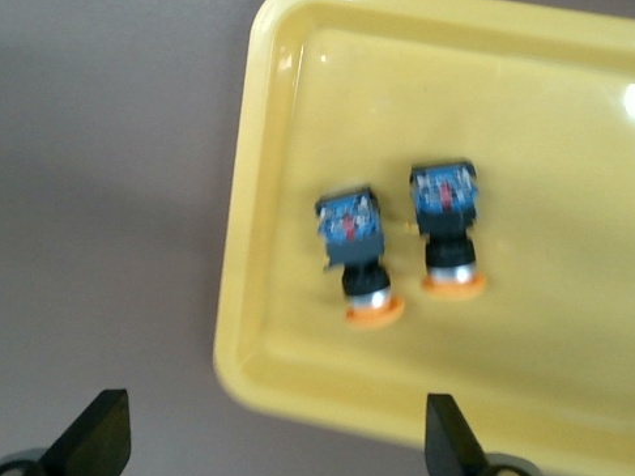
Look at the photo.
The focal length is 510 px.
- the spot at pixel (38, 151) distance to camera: 33.4 cm
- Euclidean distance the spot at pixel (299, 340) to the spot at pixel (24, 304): 20.6 cm
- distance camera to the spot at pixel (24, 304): 37.0 cm
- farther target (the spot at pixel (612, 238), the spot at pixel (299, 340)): the spot at pixel (299, 340)
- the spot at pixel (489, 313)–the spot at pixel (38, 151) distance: 31.6 cm
